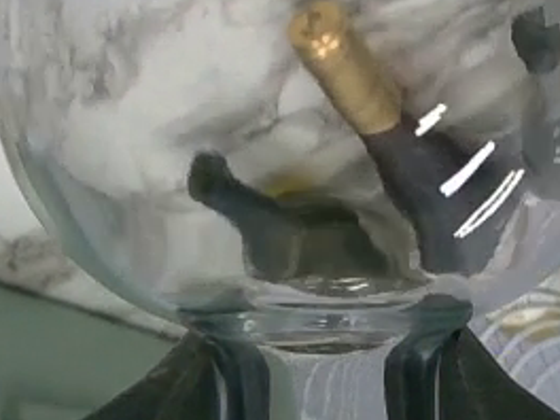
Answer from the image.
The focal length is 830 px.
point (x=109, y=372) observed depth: 0.520 meters
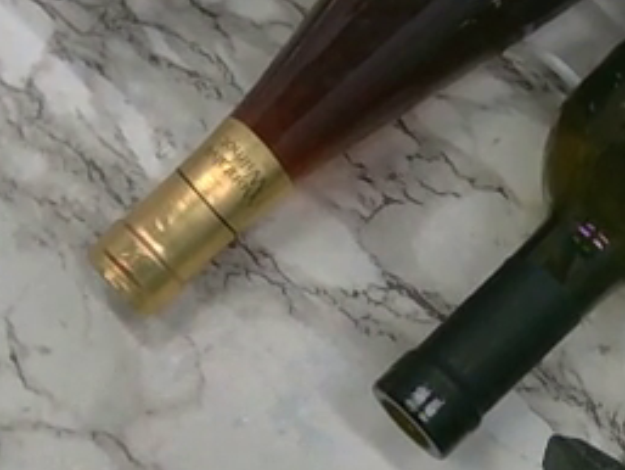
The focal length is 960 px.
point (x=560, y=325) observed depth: 0.270 meters
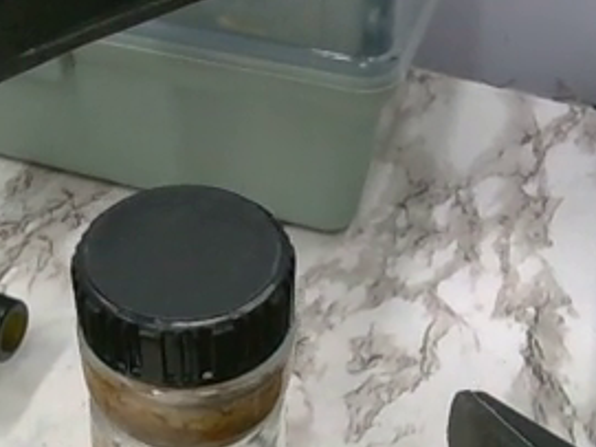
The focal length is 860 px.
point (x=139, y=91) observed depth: 0.453 meters
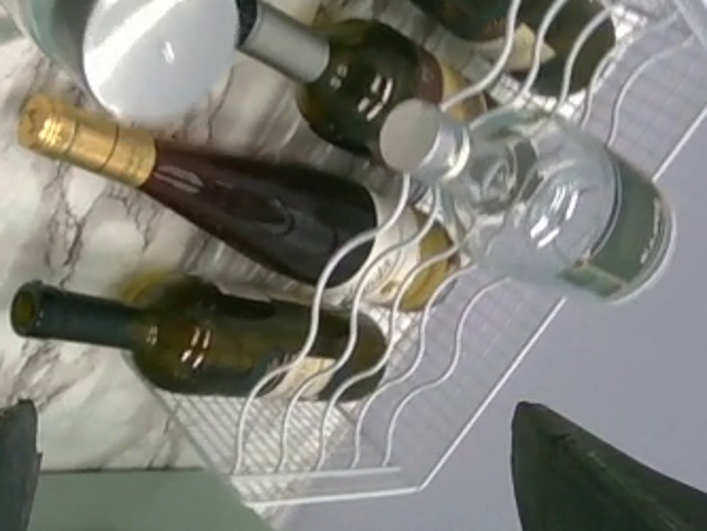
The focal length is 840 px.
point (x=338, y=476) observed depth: 0.575 meters
